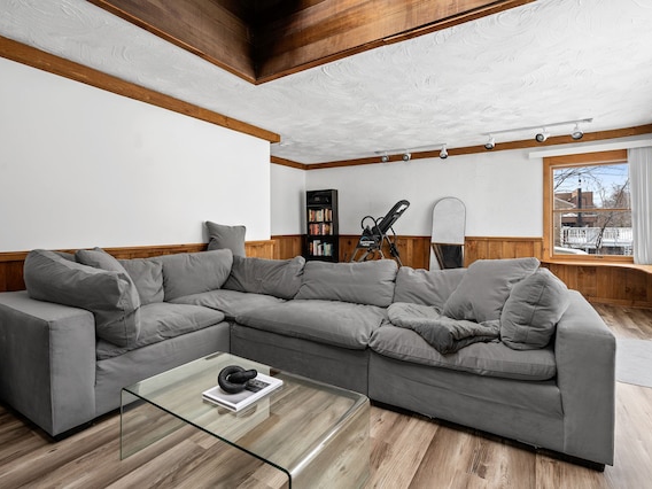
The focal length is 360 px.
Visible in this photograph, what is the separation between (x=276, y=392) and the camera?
162 cm

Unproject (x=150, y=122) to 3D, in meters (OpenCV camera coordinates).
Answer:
(-1.72, -1.20, 3.54)

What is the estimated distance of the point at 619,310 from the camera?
4658 mm

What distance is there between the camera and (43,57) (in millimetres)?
2735

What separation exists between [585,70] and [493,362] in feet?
8.97

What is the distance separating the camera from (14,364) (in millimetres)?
2027

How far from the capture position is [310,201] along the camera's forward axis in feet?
23.6

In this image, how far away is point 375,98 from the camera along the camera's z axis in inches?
144

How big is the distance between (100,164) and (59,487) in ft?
8.24

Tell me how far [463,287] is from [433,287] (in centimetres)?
34

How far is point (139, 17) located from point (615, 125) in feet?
18.1

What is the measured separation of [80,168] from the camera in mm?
3024

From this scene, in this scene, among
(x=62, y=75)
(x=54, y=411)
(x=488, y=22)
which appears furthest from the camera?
(x=62, y=75)

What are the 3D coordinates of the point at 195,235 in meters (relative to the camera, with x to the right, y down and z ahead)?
(-1.47, -0.10, 4.07)

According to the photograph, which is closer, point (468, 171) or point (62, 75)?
point (62, 75)

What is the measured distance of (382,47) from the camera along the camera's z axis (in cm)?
260

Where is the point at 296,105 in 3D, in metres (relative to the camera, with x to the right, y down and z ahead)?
(-0.32, -1.51, 3.88)

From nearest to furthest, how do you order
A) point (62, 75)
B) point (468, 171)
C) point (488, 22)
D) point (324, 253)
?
point (488, 22) → point (62, 75) → point (468, 171) → point (324, 253)

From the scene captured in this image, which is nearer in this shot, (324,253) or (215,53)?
(215,53)

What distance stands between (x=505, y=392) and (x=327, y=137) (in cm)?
426

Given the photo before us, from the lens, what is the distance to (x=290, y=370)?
8.19 feet

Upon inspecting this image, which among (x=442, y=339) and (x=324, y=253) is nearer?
(x=442, y=339)

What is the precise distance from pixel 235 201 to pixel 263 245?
0.79 meters
